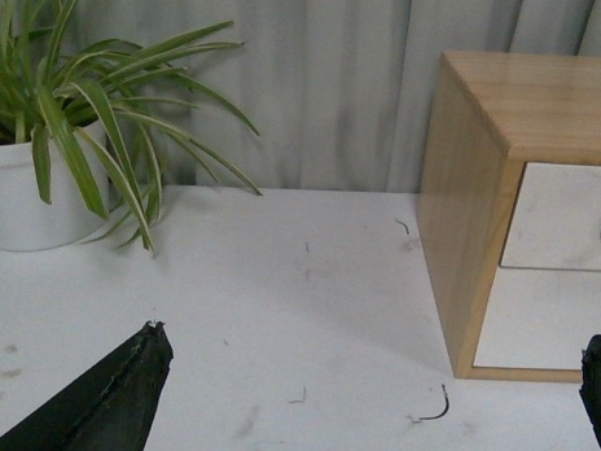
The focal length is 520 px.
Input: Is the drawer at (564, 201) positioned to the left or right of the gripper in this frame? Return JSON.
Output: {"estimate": "right"}
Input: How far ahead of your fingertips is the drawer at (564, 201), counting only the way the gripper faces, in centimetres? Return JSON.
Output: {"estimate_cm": 22.0}
